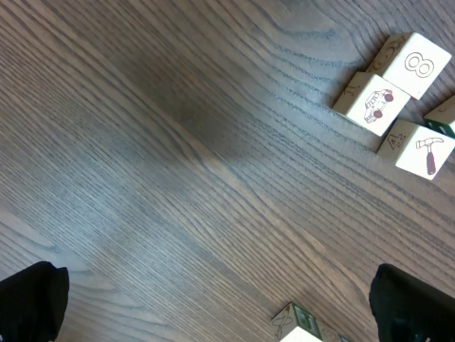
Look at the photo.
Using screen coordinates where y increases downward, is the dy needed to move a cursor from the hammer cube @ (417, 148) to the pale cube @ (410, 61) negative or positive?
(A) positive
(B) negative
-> (B)
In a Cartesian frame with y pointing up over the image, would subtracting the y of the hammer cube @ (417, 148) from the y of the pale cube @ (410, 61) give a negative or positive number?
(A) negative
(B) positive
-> (B)
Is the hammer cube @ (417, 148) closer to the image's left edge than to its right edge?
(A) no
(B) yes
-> (A)
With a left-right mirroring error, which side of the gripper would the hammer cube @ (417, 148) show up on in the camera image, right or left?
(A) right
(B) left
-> (B)
